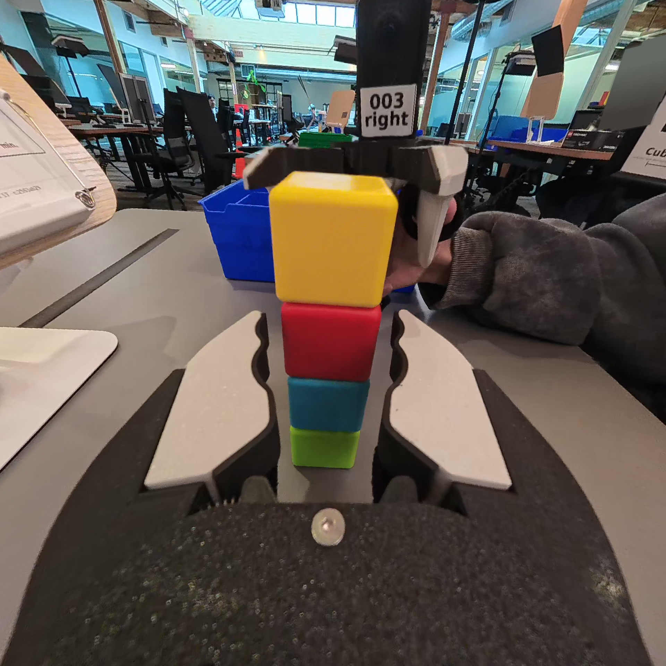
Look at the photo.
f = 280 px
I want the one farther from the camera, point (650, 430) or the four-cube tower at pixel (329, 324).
point (650, 430)
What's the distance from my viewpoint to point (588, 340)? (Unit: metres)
0.306
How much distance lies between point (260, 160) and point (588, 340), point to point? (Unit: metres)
0.371
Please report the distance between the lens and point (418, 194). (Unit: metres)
0.160
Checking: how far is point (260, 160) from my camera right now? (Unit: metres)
0.121
